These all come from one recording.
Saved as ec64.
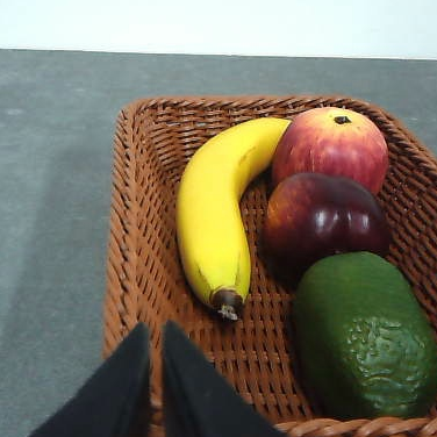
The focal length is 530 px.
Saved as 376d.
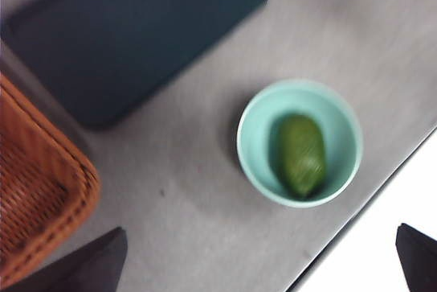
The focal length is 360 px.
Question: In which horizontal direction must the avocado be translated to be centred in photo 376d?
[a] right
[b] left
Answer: b

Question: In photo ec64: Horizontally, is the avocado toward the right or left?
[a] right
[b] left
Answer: a

